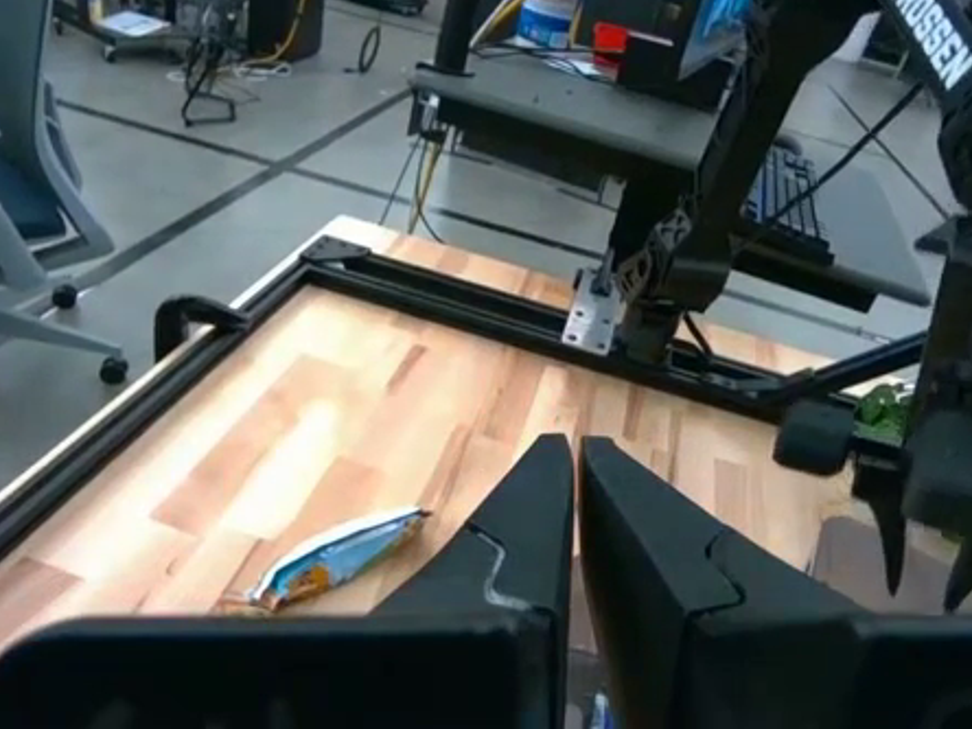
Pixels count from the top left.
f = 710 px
From the image, estimate how long the loose bars really is. No need to be exact. Around 13 centimetres
